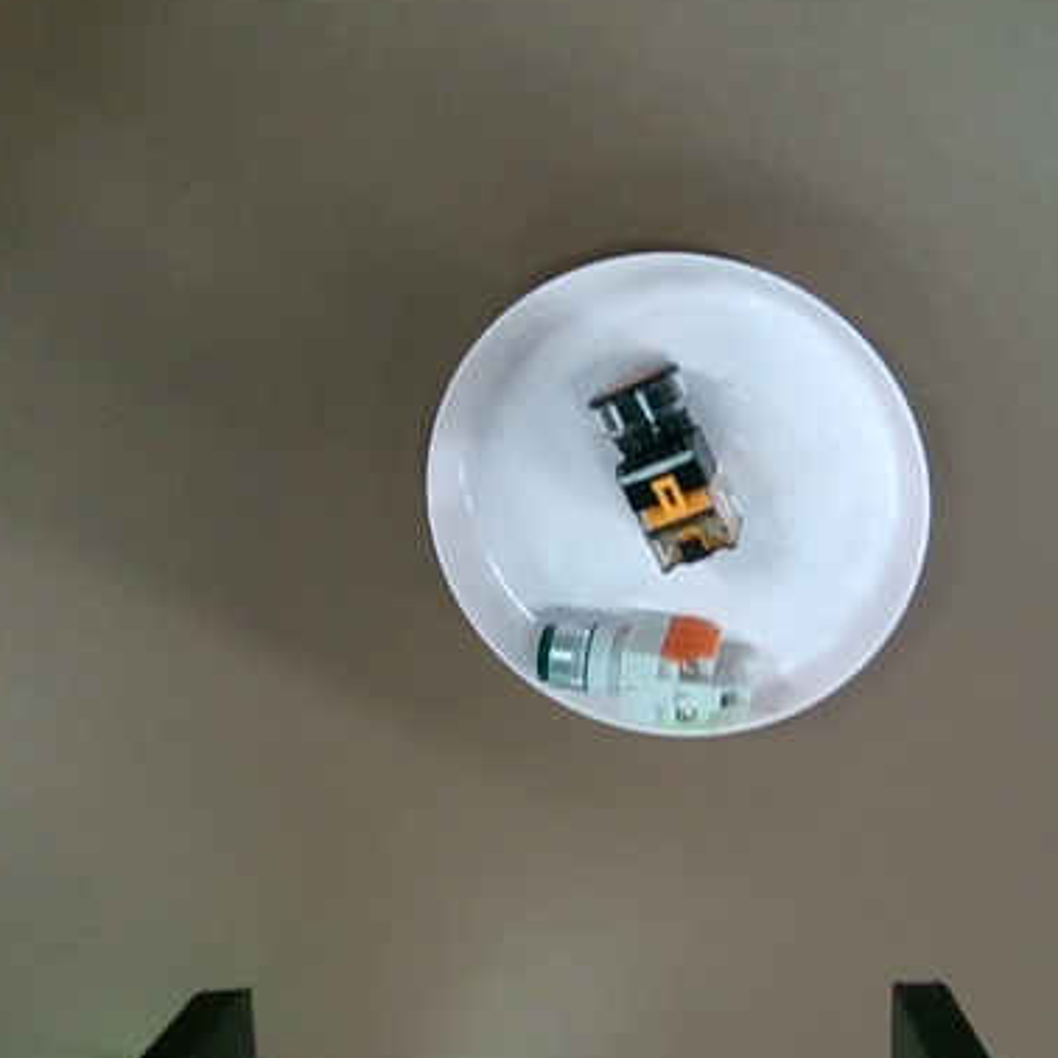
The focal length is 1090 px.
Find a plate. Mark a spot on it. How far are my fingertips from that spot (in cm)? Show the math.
Where the fingertips would meet: pixel (573, 1006), depth: about 16.4 cm
Plate: pixel (801, 412), depth: about 38.5 cm
Forward = object depth - fingertip depth = 38.5 - 16.4 = 22.1 cm
Right of the fingertips: about 6.7 cm
Down from the fingertips: about -13.0 cm
Straight-line distance = sqrt(forward^2 + right^2 + down^2) = sqrt(22.1^2 + 6.7^2 + (-13.0)^2) = 26.5 cm
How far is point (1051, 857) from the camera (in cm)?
44.6
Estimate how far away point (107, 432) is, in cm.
43.8
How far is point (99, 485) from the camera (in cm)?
44.8
